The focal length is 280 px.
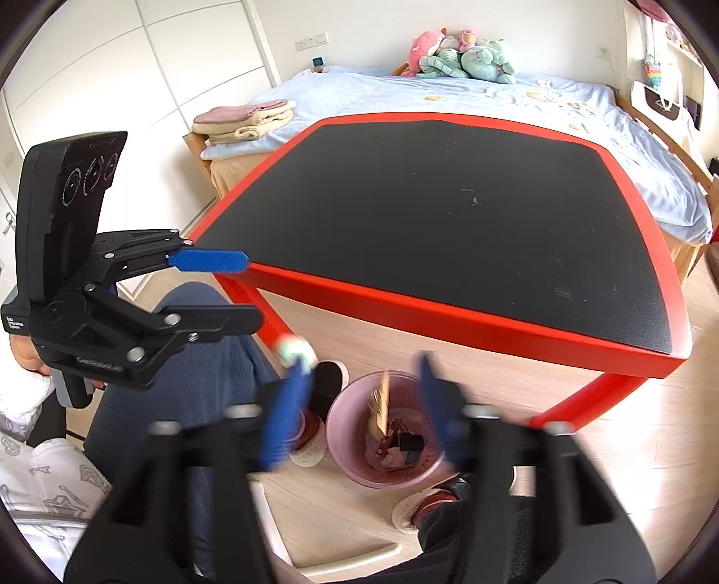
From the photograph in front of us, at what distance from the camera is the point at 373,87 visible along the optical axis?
104.5 centimetres

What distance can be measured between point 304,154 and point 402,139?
190 millimetres

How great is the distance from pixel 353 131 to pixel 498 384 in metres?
0.670

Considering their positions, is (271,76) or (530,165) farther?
(271,76)

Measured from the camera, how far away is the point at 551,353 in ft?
0.648

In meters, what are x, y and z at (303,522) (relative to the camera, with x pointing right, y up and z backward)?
(-0.131, -0.543, -0.473)

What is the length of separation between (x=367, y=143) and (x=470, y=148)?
186mm

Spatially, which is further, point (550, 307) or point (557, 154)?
point (557, 154)

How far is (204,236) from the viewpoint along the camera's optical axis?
1.275 feet

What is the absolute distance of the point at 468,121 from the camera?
469 mm

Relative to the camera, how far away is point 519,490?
1.361 ft

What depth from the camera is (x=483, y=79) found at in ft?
3.153

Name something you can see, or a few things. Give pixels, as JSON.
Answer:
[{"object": "tan flat scrap", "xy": [381, 407]}]

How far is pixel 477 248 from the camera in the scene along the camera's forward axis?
0.843ft

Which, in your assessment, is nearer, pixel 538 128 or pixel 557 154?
pixel 557 154

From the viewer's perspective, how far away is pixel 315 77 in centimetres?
116.4

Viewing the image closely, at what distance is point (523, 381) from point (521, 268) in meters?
0.494

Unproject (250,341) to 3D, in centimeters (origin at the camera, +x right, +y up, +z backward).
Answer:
(-13.4, -6.2, -32.0)
